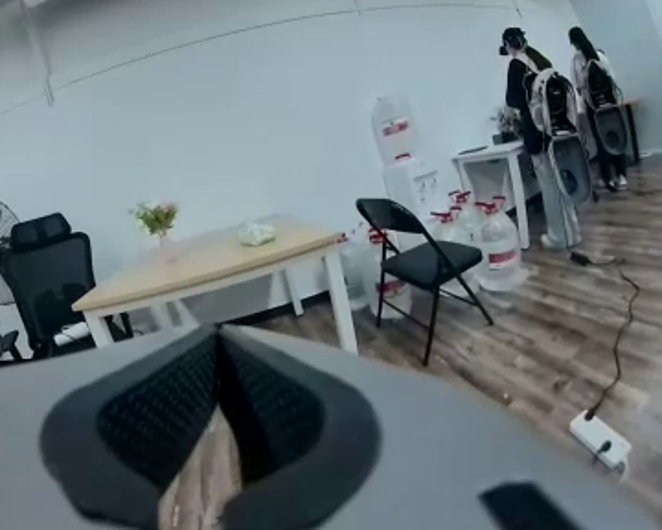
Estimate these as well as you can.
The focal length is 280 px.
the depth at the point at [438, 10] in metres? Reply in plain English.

Looks like 1.99 m.

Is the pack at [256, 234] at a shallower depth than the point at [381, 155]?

yes

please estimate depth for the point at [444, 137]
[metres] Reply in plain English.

That's 2.21 m.

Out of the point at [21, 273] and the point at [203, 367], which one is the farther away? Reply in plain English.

The point at [21, 273] is the farther one.

